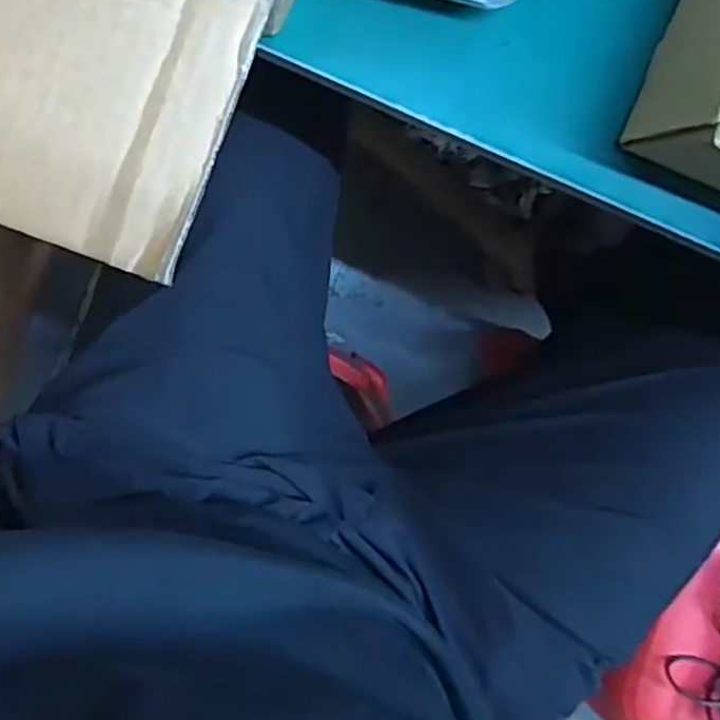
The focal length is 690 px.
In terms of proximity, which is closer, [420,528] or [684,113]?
[684,113]

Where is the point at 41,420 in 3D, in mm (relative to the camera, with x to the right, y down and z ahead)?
(-217, 41, 452)

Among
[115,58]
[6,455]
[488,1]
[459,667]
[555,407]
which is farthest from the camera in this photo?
[555,407]

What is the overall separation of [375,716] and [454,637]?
176mm

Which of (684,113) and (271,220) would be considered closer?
(684,113)

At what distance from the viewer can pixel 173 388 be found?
1.508ft

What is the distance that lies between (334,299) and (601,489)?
576 mm

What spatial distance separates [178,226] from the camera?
228 mm

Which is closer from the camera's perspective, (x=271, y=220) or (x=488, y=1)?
(x=488, y=1)

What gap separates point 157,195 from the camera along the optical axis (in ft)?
0.73

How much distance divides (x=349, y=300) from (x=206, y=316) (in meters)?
0.64

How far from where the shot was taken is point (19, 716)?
9.38 inches

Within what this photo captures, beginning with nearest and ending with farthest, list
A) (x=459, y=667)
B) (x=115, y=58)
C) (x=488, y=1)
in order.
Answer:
(x=115, y=58), (x=488, y=1), (x=459, y=667)

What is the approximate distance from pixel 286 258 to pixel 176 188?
0.26 metres

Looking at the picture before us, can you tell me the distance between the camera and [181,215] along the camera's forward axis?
227 mm

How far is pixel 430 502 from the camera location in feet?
1.81

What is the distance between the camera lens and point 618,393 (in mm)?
569

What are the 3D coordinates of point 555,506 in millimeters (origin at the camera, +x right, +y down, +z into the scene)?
(132, 97, 569)

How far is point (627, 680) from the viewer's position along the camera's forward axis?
2.450ft

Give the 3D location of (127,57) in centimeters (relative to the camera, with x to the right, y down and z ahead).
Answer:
(-7.9, -10.3, 21.3)

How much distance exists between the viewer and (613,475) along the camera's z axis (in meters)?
0.58

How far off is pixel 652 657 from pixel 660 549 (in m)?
0.18

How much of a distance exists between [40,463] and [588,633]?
0.39m
